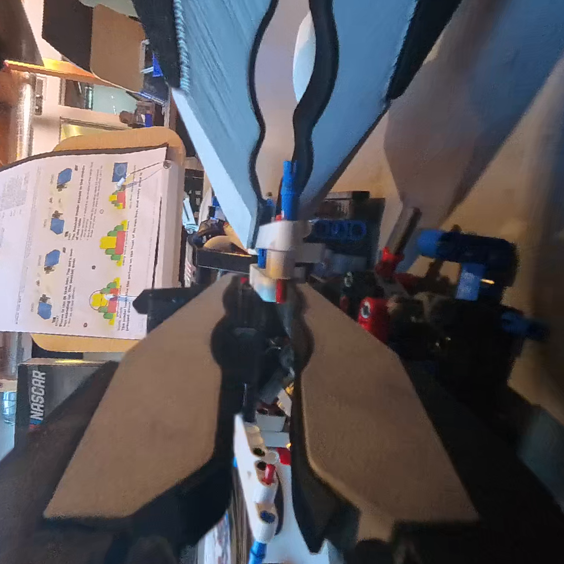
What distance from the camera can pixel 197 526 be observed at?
6.8 cm

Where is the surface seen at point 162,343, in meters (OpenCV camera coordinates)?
(-0.029, 0.015, 0.098)

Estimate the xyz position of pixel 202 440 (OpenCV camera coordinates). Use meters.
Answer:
(-0.015, 0.029, 0.073)

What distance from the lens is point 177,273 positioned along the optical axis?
0.60 m

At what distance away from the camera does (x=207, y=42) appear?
11.2 cm

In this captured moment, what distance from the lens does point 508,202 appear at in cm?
12.0

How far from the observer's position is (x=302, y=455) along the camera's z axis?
0.232 feet

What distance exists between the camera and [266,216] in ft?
0.50

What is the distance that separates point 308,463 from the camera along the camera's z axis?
2.74 inches

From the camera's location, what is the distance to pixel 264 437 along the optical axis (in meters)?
0.20

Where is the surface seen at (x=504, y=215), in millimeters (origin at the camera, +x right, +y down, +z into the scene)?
(60, -17, 121)

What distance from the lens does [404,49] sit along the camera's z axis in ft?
0.40

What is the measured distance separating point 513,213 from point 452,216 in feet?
0.08
